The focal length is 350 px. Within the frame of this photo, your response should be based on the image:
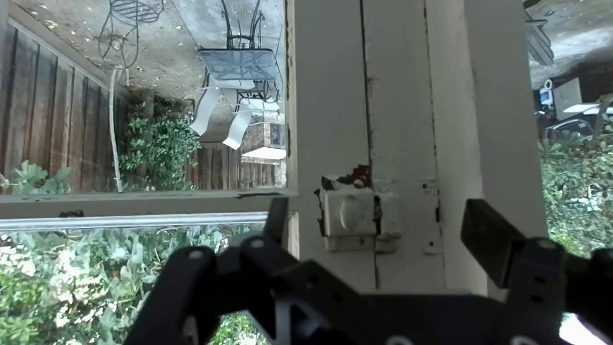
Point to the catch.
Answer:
(348,210)

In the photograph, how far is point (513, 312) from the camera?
0.257 feet

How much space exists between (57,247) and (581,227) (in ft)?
12.433

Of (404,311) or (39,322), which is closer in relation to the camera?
(404,311)

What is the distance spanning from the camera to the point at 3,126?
323.2 centimetres

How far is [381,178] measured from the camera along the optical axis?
0.228m

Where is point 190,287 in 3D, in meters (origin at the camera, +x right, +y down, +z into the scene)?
(-0.032, 0.030, 0.094)

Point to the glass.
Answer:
(158, 120)

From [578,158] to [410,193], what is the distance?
2.588 metres

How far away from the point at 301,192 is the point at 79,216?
0.137 m

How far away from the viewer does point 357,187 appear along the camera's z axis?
0.224 m

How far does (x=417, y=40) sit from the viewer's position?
9.52 inches

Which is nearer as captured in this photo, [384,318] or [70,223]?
[384,318]

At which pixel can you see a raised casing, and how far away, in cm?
[507,120], 18.7 cm

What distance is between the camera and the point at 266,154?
5149 millimetres

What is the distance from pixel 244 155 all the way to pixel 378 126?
16.406 feet

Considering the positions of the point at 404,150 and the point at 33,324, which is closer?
the point at 404,150

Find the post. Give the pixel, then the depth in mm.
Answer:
(402,120), 234 mm

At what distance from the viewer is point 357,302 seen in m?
0.083

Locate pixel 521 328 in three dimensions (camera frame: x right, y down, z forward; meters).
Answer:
(0.044, 0.032, 0.073)

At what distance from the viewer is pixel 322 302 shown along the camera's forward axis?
0.084 metres
